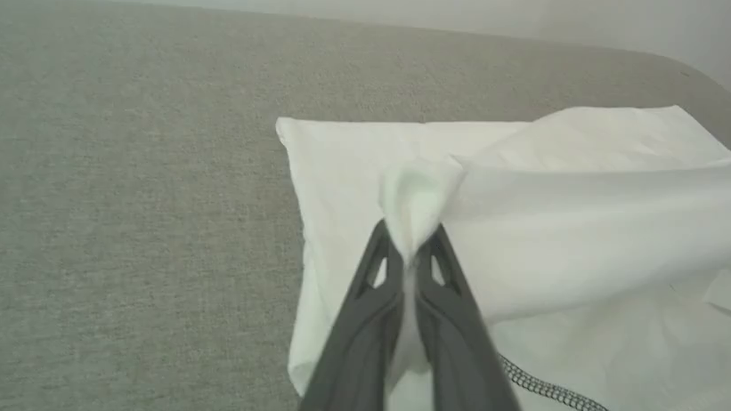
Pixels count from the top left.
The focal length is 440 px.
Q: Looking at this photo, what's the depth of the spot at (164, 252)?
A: 0.209 metres
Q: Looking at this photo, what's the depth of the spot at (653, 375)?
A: 0.205 metres
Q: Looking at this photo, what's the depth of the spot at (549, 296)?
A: 0.143 metres
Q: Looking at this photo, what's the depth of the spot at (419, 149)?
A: 0.266 metres
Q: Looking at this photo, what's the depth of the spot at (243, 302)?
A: 0.201 metres
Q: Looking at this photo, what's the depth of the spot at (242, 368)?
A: 0.186 metres
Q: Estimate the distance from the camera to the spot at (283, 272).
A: 0.212 metres
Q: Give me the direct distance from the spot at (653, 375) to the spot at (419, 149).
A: 0.173 metres
